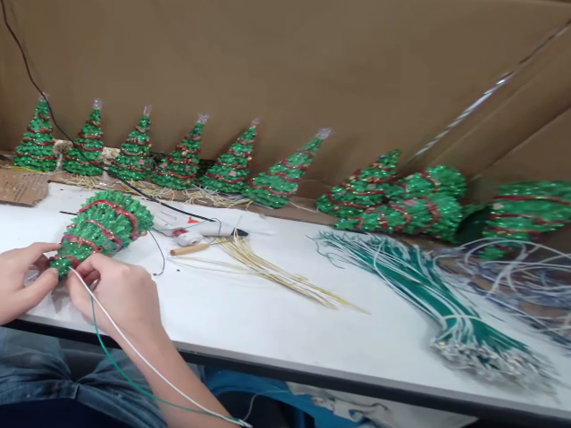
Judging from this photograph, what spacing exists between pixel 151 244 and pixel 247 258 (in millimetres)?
142

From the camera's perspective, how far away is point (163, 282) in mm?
329

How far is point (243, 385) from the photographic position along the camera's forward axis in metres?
0.635

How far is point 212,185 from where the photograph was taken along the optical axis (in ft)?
2.305

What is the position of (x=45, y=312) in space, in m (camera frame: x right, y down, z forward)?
(-0.183, 0.117, 0.195)

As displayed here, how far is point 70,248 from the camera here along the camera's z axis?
0.802 ft

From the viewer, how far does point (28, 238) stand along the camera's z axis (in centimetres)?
27.8

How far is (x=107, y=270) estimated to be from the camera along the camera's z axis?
20.9cm

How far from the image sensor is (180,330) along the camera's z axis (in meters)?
0.269

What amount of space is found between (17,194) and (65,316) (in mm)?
319

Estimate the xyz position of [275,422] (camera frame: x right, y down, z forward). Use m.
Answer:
(0.019, 0.867, 1.001)

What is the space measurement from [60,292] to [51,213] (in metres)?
0.214

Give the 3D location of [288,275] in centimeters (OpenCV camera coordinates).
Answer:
(1.2, 10.3, 44.7)

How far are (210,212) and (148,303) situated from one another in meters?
0.360

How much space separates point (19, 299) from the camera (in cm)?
16.1

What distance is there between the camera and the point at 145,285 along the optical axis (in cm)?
22.7
